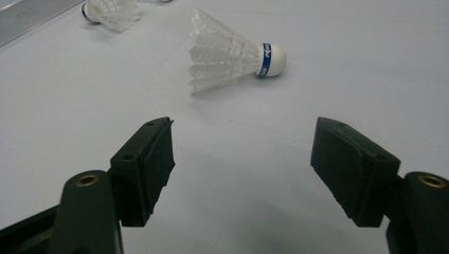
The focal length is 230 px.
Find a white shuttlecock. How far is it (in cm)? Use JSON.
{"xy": [111, 13], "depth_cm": 32.6}
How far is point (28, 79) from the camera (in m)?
0.25
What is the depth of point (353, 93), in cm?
17.4
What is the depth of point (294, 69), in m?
0.20
